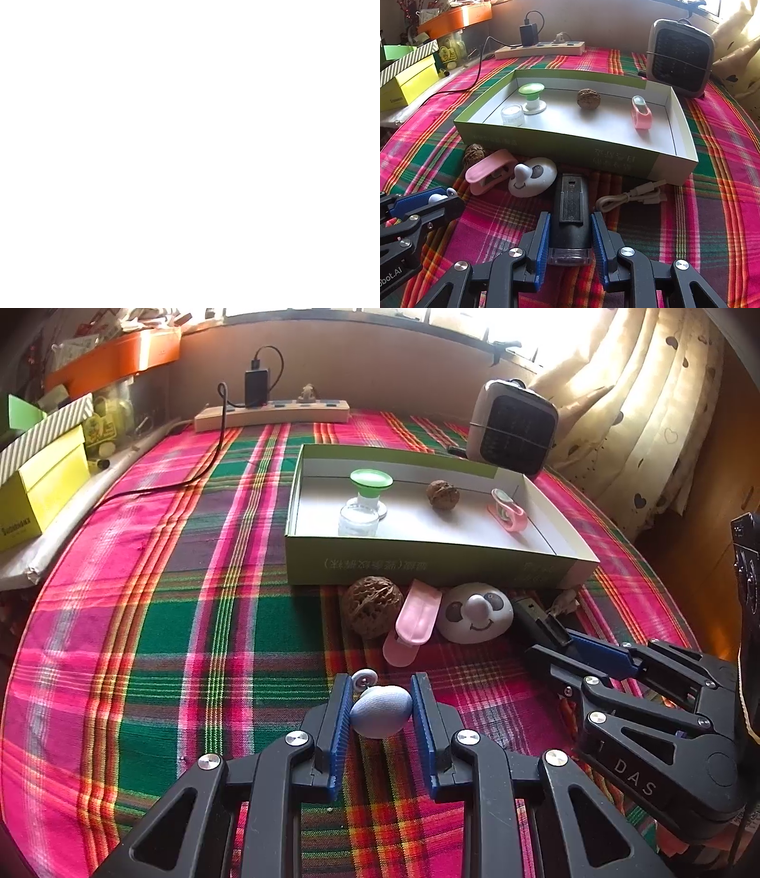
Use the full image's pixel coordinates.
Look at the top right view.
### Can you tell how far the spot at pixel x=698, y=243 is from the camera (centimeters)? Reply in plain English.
From the viewpoint of this photo, the spot at pixel x=698, y=243 is 10.9 cm away.

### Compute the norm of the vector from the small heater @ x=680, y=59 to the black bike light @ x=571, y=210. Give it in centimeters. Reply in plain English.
The distance separating the small heater @ x=680, y=59 and the black bike light @ x=571, y=210 is roughly 29.6 cm.

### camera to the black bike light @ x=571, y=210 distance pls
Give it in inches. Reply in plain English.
The black bike light @ x=571, y=210 sits 4.3 in from the camera.

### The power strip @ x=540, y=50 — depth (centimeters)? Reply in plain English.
From the viewpoint of this photo, the power strip @ x=540, y=50 is 43.0 cm away.

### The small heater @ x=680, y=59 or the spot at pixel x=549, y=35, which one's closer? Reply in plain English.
Of the spot at pixel x=549, y=35 and the small heater @ x=680, y=59, the shallower in depth is the small heater @ x=680, y=59.

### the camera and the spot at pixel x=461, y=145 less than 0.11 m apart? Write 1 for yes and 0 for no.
0

